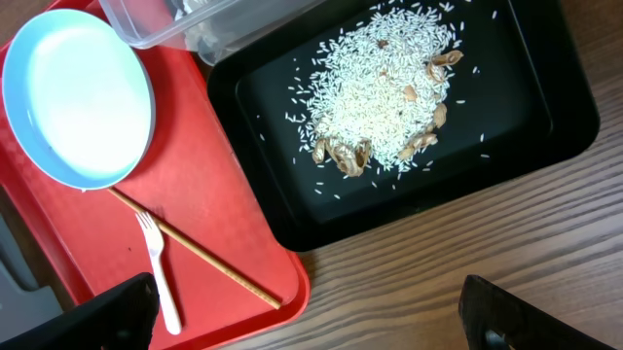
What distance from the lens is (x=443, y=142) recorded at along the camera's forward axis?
0.930 feet

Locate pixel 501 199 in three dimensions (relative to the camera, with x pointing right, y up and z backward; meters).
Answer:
(0.177, -0.024, -0.288)

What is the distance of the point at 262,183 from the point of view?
1.016 ft

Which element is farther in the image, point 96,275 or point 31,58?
point 96,275

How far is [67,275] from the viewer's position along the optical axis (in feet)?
1.308

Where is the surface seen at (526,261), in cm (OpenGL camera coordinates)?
(20.4, -8.2, -29.3)

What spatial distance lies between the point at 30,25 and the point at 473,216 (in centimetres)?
48.1

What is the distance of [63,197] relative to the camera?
38.4 cm

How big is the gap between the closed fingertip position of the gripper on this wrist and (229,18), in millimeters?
213

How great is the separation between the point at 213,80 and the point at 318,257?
203 mm

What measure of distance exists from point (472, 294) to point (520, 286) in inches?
10.74

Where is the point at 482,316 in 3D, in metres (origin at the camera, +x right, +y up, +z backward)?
(0.046, -0.038, -0.083)

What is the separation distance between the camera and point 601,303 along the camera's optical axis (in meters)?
0.288

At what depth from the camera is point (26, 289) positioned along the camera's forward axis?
40.3 centimetres

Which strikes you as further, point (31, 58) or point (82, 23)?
point (31, 58)

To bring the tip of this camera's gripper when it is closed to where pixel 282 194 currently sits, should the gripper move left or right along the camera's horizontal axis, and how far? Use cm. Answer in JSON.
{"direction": "left", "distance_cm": 2.6}

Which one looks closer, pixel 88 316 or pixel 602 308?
pixel 88 316

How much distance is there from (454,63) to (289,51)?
0.477ft

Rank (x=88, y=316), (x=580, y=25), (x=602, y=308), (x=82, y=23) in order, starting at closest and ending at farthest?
(x=88, y=316), (x=580, y=25), (x=602, y=308), (x=82, y=23)

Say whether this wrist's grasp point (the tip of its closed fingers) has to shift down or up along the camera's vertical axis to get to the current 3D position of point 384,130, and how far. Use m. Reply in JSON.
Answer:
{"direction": "up", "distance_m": 0.075}

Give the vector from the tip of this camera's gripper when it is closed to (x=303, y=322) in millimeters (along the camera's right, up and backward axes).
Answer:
(-6, -132, -260)

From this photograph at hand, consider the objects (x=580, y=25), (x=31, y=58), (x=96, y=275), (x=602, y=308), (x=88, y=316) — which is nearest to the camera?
(x=88, y=316)

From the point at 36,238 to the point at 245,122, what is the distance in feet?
1.036

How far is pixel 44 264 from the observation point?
0.413 m

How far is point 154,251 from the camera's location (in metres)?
0.364

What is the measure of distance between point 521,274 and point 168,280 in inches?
14.92

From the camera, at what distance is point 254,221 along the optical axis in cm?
33.8
